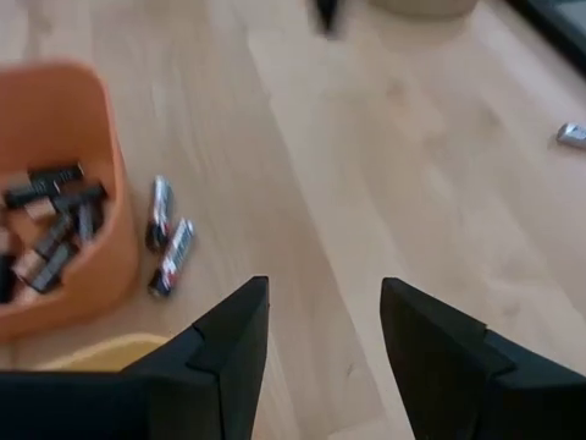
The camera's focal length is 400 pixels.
Which of the two, the point at 237,142 or the point at 42,308, is further from the camera? -> the point at 237,142
From the camera's point of view, is the point at 361,165 more than 200 millimetres away? Yes or no? -> yes
is the camera less than 530 millimetres away from the point at 56,67
Yes or no? -> yes
Which one is deeper in the image, the point at 65,262 or the point at 426,186? -> the point at 426,186
Estimate the camera's range to the point at 480,183. -> 300 millimetres
How long would a straight line from the point at 426,186 to the point at 361,165 be? -> 51 millimetres
